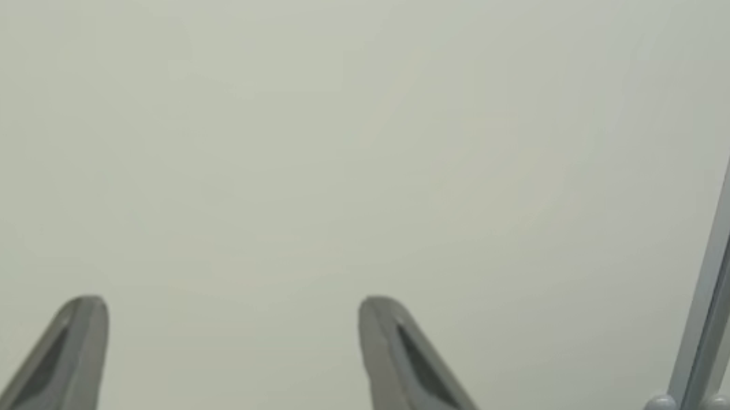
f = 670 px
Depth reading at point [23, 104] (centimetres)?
61.1 centimeters

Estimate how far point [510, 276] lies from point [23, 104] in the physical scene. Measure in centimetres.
54.7 centimeters

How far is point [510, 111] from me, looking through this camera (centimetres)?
73.7 centimeters

